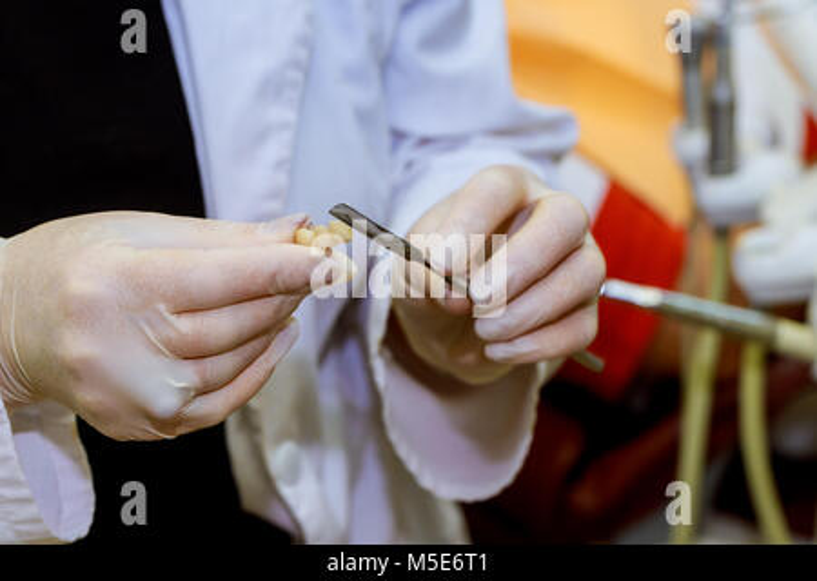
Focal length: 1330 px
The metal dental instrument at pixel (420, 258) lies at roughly 634 millimetres from the camera.
